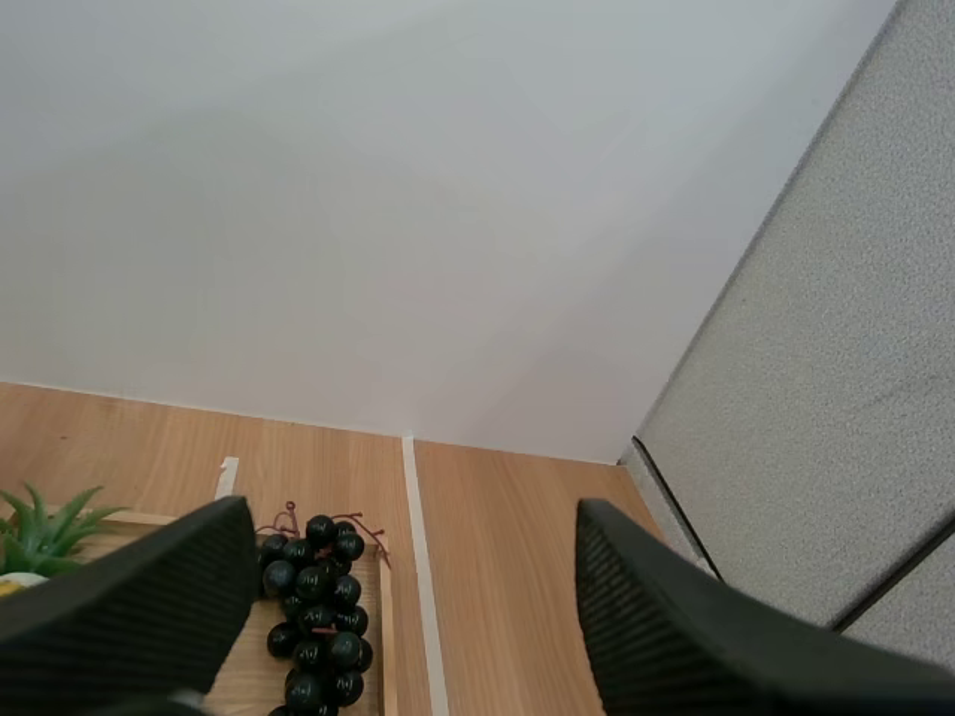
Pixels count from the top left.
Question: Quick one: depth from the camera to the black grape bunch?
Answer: Roughly 346 mm from the viewpoint.

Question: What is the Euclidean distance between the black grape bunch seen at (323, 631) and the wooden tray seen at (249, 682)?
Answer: Estimated: 59 mm.

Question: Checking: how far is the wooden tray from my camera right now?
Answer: 352 mm from the camera.

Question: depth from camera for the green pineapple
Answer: I'd estimate 330 mm.

